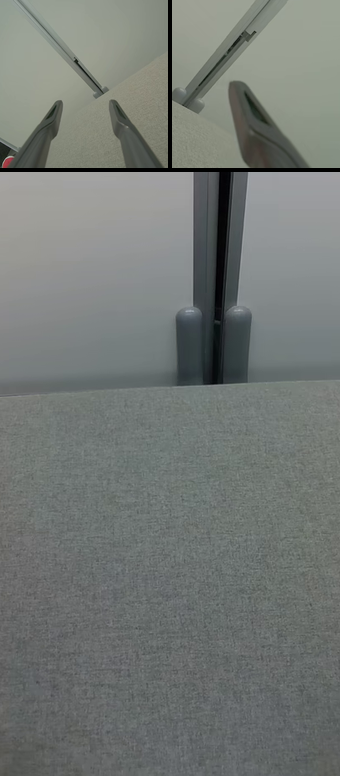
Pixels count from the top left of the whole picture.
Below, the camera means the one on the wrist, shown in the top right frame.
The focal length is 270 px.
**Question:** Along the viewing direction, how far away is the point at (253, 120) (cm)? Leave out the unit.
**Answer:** 8.8

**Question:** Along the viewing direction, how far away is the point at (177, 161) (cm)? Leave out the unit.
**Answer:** 32.1

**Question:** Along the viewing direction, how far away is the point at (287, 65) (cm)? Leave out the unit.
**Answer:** 82.2

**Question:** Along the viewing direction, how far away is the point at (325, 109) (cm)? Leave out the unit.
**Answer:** 94.8

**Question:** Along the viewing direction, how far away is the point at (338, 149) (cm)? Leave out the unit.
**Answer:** 106.6

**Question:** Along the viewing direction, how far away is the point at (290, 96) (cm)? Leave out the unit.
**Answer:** 88.7

